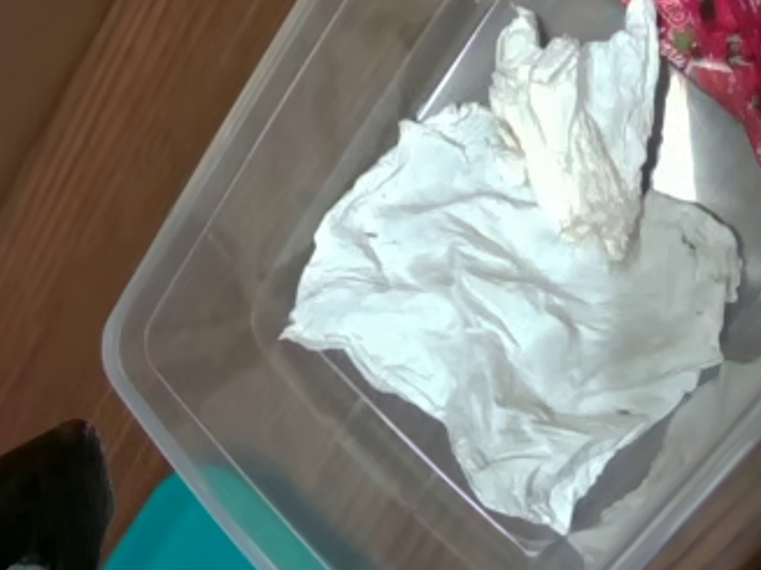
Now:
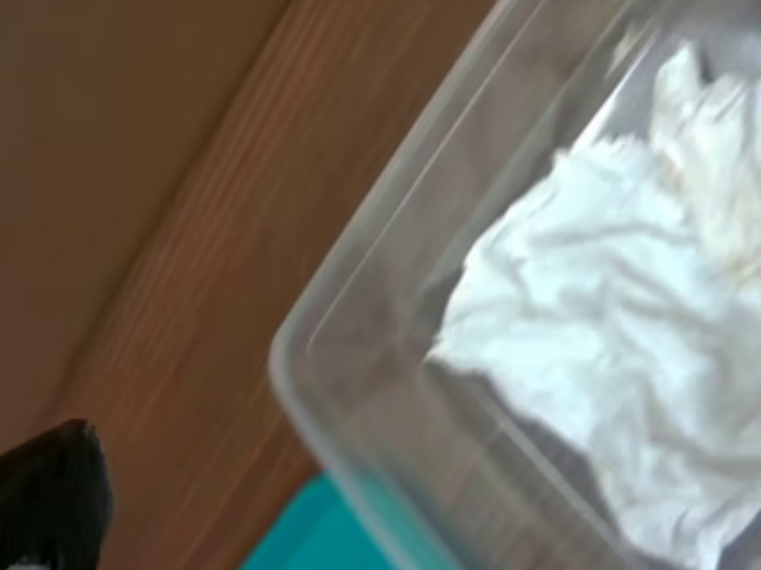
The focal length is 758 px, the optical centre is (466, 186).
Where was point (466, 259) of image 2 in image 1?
[316, 234]
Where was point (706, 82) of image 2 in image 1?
[541, 46]
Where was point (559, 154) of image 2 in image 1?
[405, 125]
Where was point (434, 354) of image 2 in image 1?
[288, 334]
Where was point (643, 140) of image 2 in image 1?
[485, 108]
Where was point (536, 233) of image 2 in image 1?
[385, 205]
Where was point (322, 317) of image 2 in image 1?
[157, 300]
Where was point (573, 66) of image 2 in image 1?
[416, 35]
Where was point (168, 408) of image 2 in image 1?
[13, 414]
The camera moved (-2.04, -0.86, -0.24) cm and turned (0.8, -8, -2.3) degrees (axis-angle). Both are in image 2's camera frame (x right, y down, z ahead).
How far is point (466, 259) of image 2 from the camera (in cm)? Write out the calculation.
In image 1: (316, 234)
Lens distortion: small
Corrected for the turn = (316, 234) rotated by (-0.8, 8, 2.3) degrees = (422, 240)
Parallax in x = 422 - 466 = -44 px
Pixels from centre = 422 - 466 = -44 px
Depth = (focal length · move right - pixels from centre · move ahead) / parallax = (758 · (-2.04) - (-44) · (-0.24)) / (-44) = (-1546.32 - 10.56) / (-44) = -1556.88 / (-44) = 35.4 cm
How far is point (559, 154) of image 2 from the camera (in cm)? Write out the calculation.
In image 1: (405, 125)
Lens distortion: small
Corrected for the turn = (405, 125) rotated by (-0.8, 8, 2.3) degrees = (513, 135)
Parallax in x = 513 - 559 = -46 px
Pixels from centre = 513 - 466 = 47 px
Depth = (focal length · move right - pixels from centre · move ahead) / parallax = (758 · (-2.04) - 47 · (-0.24)) / (-46) = (-1546.32 - (-11.28)) / (-46) = -1535.04 / (-46) = 33.4 cm
